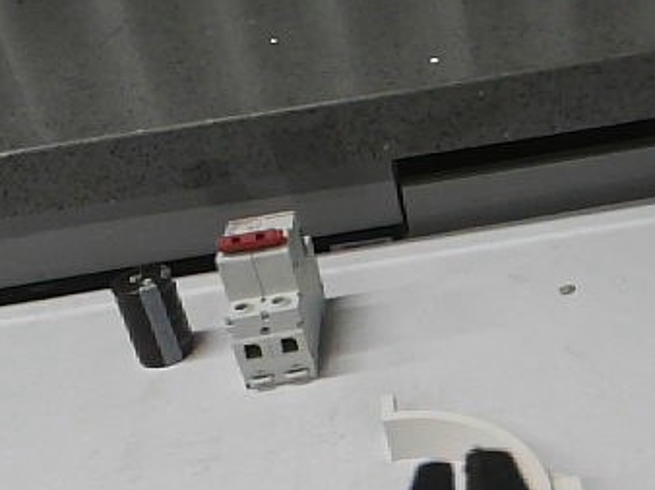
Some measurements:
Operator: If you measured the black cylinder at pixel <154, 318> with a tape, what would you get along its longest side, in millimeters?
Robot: 52 millimeters
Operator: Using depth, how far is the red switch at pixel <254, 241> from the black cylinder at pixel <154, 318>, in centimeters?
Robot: 8 centimeters
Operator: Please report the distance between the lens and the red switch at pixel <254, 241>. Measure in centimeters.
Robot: 45 centimeters
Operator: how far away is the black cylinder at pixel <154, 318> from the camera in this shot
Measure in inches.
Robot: 19 inches
